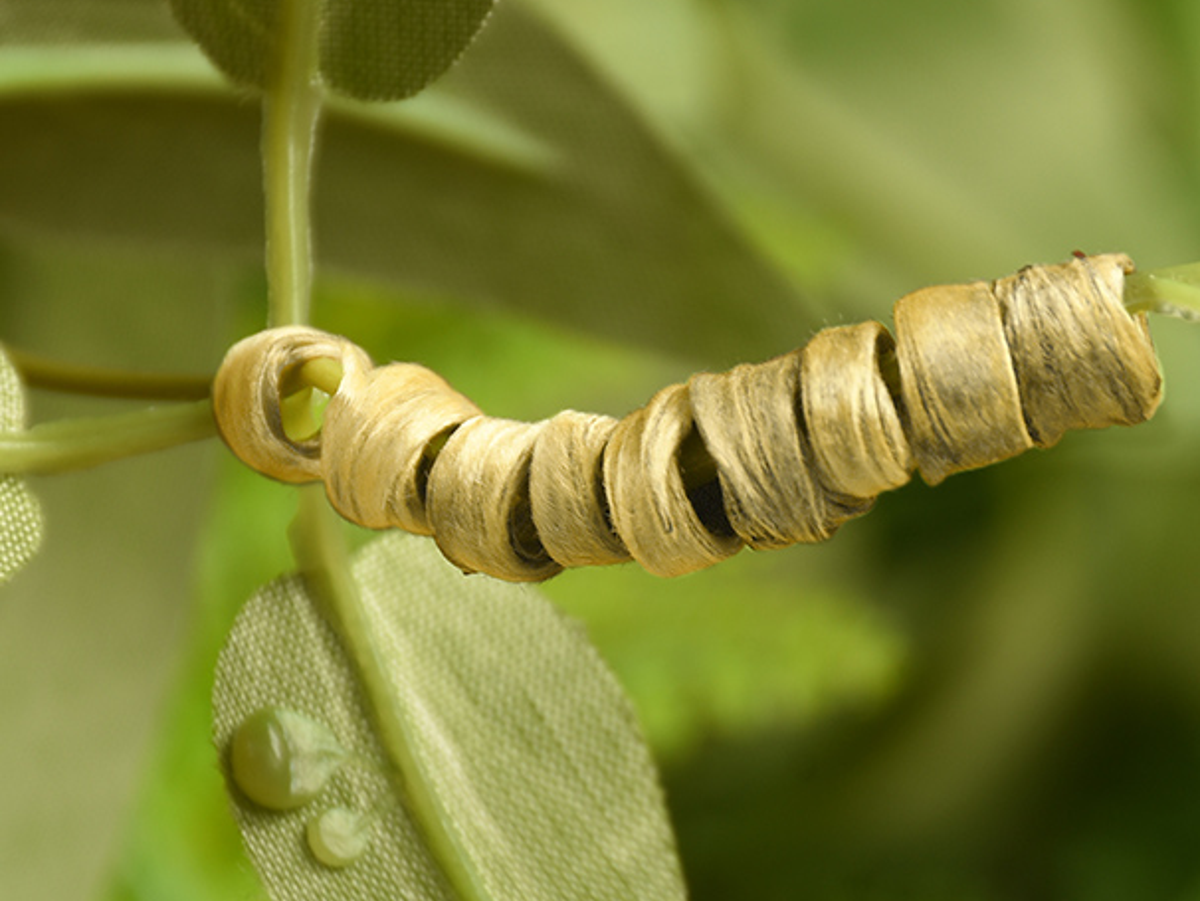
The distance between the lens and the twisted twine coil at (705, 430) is 12.1 centimeters.
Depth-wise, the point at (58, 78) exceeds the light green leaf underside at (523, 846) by 3.4 centimeters.
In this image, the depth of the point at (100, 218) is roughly 18.3 centimeters.
